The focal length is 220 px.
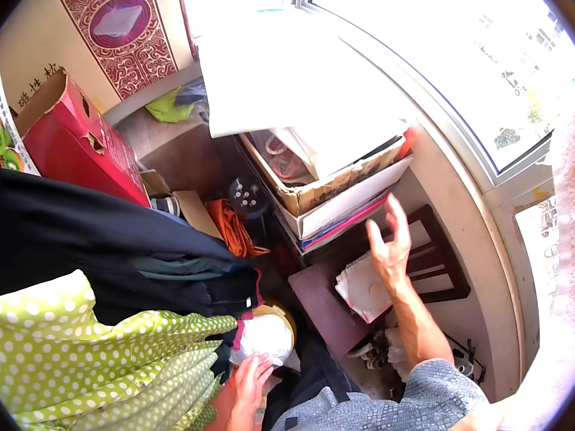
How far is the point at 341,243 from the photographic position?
1.162m

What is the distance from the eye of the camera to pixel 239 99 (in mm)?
348

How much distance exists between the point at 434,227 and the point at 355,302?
1.446ft

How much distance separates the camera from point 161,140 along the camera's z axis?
21.83 inches

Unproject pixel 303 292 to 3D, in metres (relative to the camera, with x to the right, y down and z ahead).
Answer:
(0.065, 0.313, 0.860)

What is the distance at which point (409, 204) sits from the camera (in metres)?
0.614

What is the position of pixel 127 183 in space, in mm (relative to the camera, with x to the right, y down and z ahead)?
(-325, -66, 362)

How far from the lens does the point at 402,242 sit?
37.9cm

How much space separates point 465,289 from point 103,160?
39.90 inches

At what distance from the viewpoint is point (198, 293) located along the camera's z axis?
392mm

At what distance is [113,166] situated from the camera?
0.993 ft

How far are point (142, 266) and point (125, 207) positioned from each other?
76 millimetres

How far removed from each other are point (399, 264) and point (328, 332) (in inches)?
24.72

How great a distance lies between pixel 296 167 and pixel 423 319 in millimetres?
396

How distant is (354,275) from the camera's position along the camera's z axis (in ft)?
2.786

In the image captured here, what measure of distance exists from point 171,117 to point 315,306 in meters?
0.864

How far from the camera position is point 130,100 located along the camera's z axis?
475mm

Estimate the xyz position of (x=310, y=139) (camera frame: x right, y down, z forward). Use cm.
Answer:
(4.0, -13.1, 36.2)
